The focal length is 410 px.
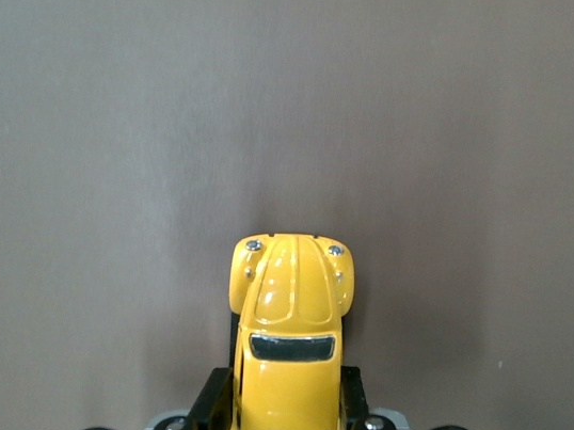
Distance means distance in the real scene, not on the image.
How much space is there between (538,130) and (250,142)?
12.2 centimetres

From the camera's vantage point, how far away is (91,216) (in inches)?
6.46

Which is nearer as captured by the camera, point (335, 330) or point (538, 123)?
point (335, 330)

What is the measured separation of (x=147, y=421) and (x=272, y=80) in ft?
0.479

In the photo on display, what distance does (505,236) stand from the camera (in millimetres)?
171

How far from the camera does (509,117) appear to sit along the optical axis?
0.171 meters

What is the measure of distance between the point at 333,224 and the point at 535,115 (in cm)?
9.8

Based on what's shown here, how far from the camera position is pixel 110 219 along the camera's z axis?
164mm

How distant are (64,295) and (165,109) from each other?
82 millimetres

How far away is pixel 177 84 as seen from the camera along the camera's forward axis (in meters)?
0.165

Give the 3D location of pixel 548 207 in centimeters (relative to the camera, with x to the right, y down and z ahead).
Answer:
(11.3, -0.3, 17.2)

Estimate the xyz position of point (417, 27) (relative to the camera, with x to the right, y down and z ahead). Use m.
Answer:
(0.053, -0.076, 0.168)

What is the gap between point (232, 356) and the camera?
0.534 ft

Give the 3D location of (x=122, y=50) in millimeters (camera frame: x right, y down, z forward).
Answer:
(-63, -63, 164)

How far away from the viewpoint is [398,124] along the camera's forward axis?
0.169 metres

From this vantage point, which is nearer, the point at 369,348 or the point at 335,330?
the point at 335,330

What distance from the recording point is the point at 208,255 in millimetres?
166

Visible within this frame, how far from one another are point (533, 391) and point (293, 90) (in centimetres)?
16.6

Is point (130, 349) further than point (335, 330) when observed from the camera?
Yes

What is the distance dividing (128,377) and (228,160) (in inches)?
3.75

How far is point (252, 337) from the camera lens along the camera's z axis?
13.7 centimetres
